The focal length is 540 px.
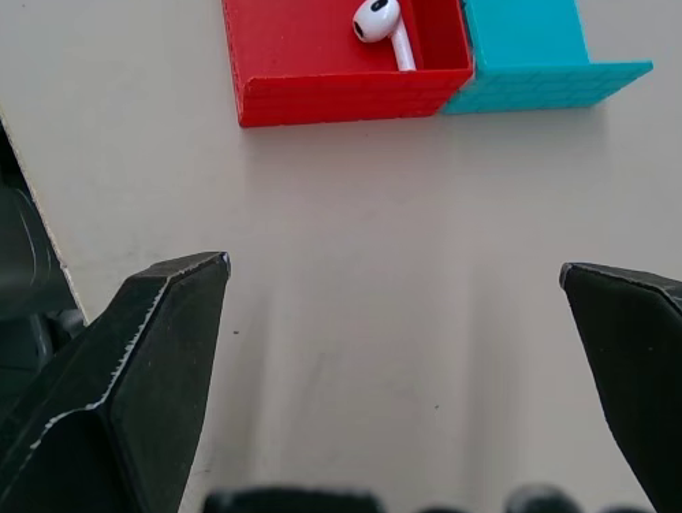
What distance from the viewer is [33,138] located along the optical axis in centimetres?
16.0

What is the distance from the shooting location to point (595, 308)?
8.9 centimetres

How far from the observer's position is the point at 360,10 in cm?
18.6

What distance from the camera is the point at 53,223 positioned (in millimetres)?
157

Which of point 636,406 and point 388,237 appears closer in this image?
point 636,406

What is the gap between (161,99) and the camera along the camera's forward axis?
0.17m

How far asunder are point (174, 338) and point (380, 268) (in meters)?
0.11

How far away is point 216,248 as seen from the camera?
16.6 centimetres

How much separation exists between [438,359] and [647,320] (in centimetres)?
10.6

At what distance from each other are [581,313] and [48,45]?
16.8cm

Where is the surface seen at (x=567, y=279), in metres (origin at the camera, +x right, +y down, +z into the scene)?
(0.042, 0.004, 0.098)

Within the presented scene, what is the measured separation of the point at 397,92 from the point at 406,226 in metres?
0.04

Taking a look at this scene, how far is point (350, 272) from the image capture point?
17.5 centimetres

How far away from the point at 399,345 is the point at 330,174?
0.06 meters

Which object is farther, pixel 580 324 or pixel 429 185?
pixel 429 185

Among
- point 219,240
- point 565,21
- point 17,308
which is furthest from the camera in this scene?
point 17,308

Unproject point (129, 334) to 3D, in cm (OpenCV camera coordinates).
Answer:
(-2.5, 0.9, 6.6)

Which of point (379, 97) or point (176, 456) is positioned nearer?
point (176, 456)

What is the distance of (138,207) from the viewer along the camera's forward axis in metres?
0.16

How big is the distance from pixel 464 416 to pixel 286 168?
0.10m

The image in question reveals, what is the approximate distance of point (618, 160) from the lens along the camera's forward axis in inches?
8.10

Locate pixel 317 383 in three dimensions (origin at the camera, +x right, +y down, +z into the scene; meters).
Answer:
(-0.007, 0.039, 0.166)

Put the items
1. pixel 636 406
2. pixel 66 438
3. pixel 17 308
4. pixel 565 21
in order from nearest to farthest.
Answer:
pixel 66 438
pixel 636 406
pixel 565 21
pixel 17 308
